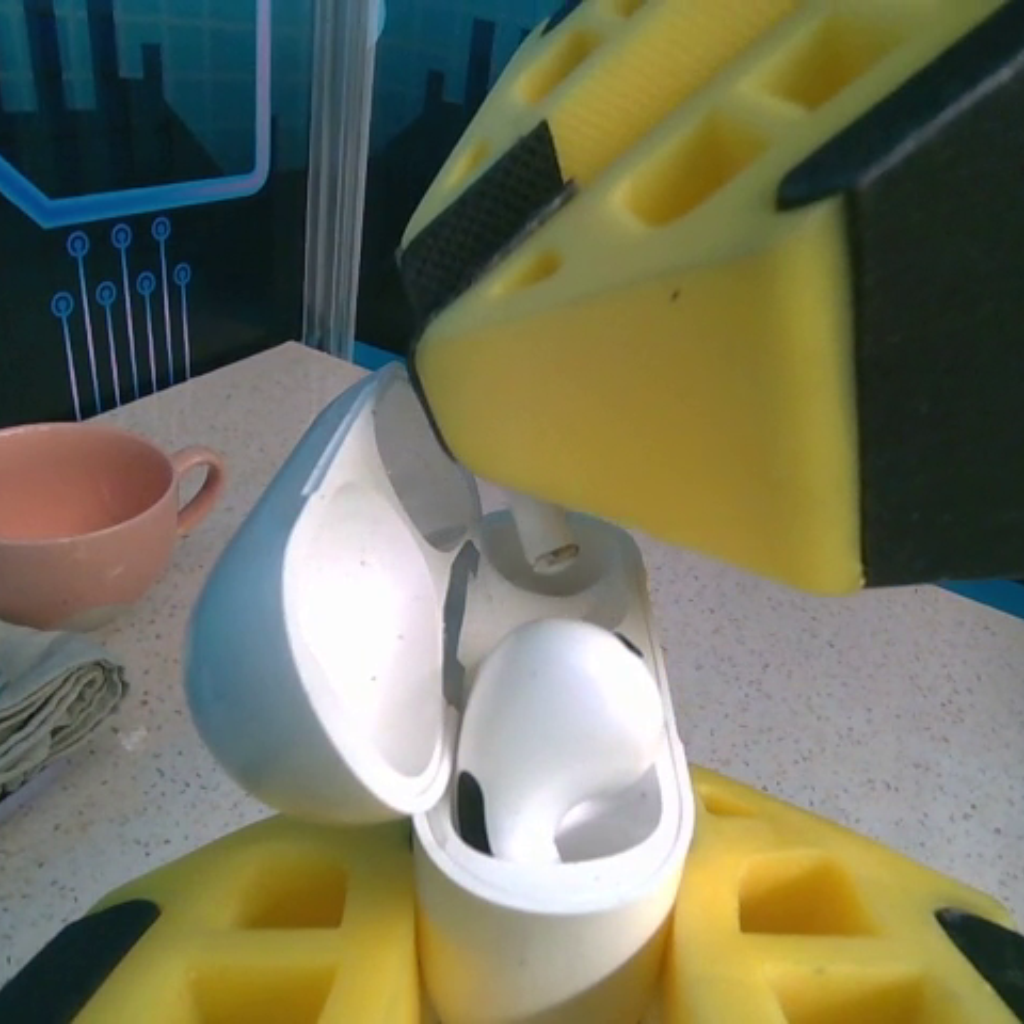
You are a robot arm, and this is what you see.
Question: From the camera's view, which side of the lid should you push, left or right, to slide it toward the white earbud seen at (562, 724)?
Answer: left

Question: Which is horizontally closer to the left edge of the image, the white earbud seen at (562, 724) or the lid?
Answer: the lid

